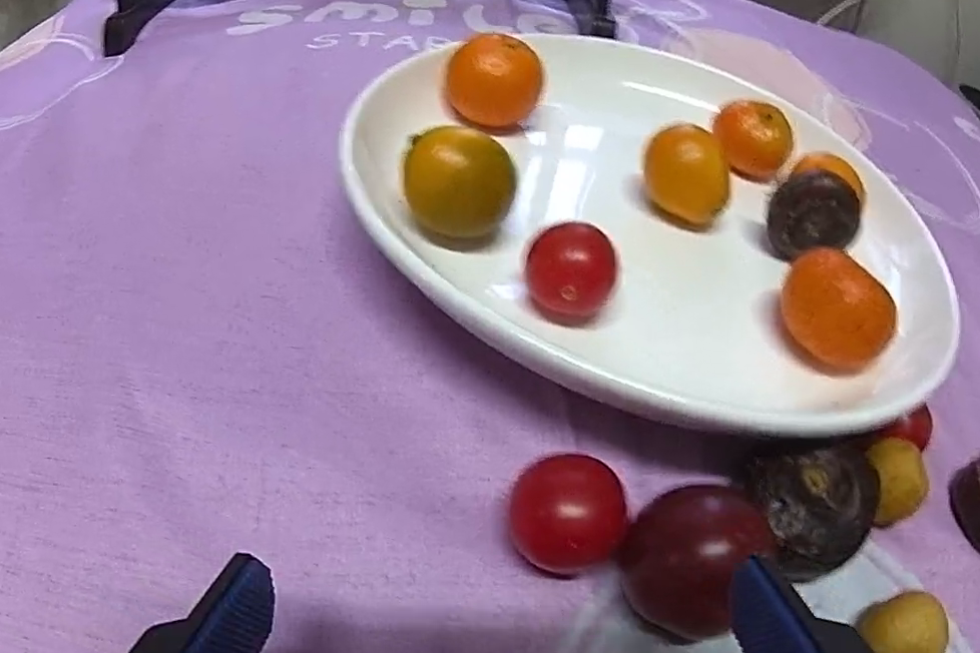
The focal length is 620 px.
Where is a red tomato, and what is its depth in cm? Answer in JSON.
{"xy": [567, 512], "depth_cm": 13.8}
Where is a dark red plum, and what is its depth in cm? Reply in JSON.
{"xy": [685, 560], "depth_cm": 12.7}
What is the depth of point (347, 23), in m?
0.331
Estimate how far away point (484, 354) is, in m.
0.190
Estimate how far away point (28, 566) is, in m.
0.127
